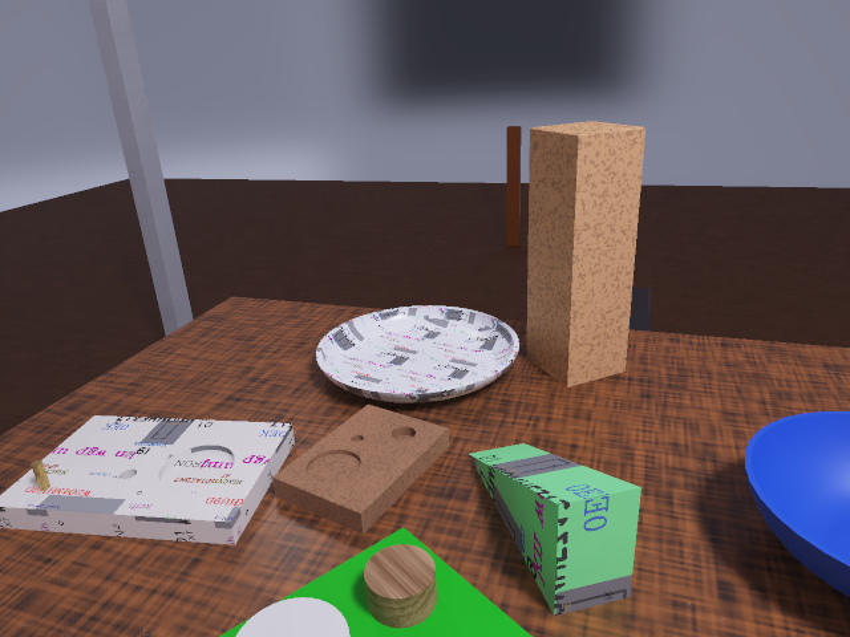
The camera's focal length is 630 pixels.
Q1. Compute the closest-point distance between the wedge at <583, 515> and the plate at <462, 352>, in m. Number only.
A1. 0.055

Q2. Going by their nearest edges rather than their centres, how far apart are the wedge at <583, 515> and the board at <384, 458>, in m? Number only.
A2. 0.016

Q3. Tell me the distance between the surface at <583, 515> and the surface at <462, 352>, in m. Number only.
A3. 0.288

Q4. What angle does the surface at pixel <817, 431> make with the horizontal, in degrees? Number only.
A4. 68

